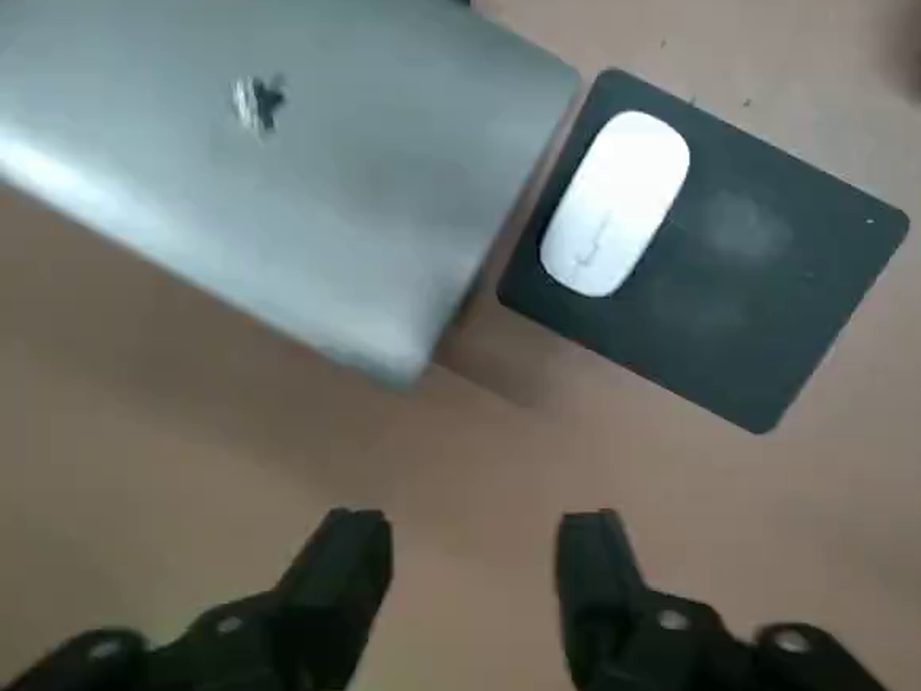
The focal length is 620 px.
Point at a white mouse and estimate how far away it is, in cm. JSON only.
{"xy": [626, 185], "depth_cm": 36.0}
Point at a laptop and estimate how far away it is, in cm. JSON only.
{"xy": [302, 131], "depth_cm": 34.1}
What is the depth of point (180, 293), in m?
0.453
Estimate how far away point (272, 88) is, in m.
0.341
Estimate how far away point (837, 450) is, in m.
0.408
